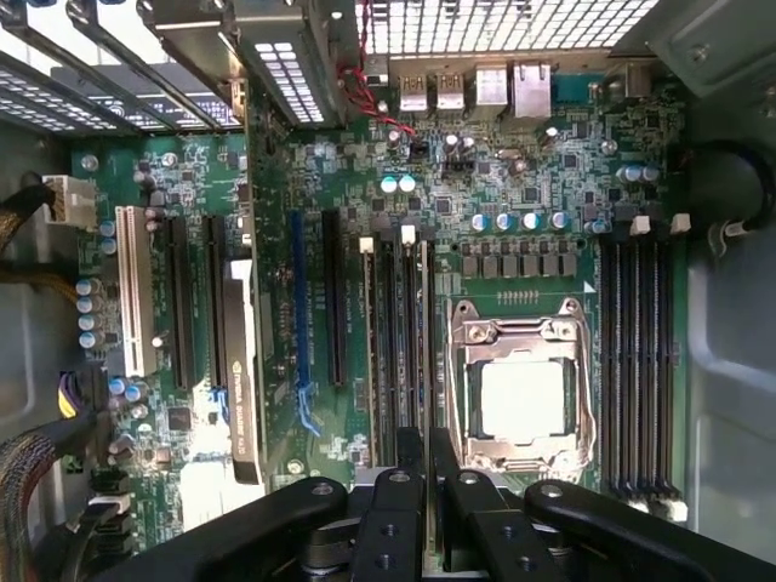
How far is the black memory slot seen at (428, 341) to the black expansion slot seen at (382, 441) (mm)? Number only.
59
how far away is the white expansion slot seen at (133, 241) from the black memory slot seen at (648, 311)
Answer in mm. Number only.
265
